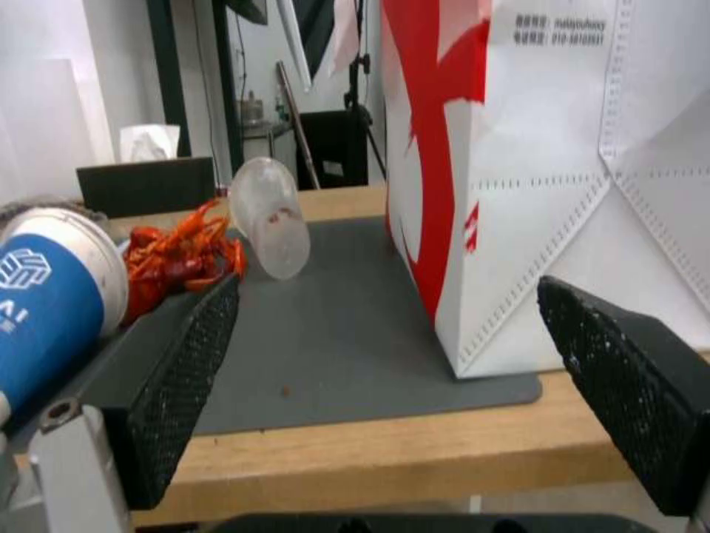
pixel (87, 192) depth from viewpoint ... 69 cm.
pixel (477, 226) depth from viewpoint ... 21 cm.
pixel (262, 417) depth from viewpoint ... 22 cm.
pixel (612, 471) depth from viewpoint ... 20 cm.
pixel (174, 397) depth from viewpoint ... 8 cm.
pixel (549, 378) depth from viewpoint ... 24 cm.
